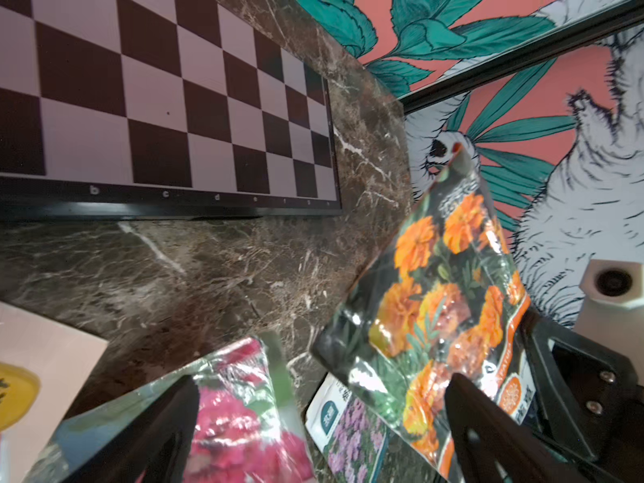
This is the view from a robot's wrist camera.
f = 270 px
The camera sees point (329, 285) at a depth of 313 mm.
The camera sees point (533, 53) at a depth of 501 mm.
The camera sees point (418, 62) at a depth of 515 mm.
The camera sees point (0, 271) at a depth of 118 mm.
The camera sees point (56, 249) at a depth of 133 mm.
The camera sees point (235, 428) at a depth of 191 mm.
